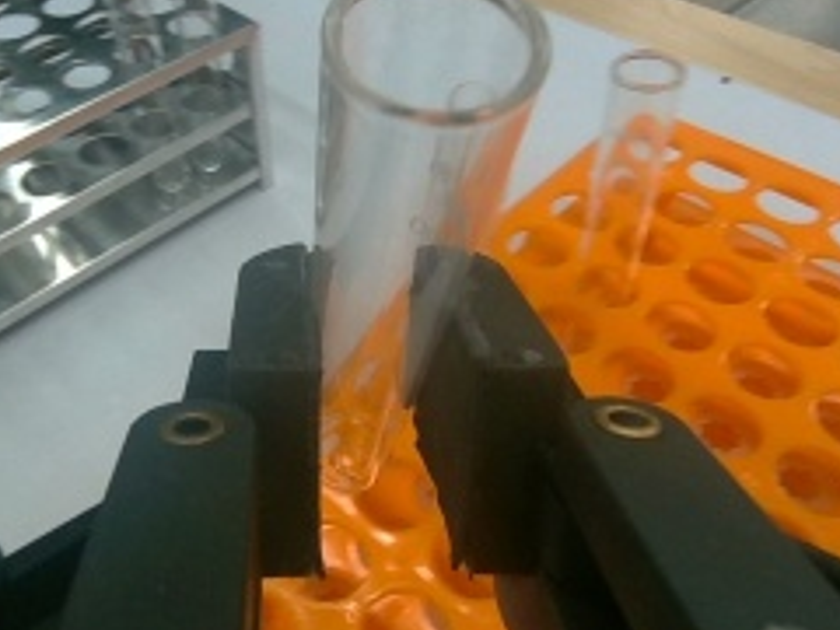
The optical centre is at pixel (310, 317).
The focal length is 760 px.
Query: Could you estimate the x, y, z coordinates of the test tube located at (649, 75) relative to the camera? I'd like them in mm, and the axes are x right, y down, z forward.
Result: (74, -53, 165)
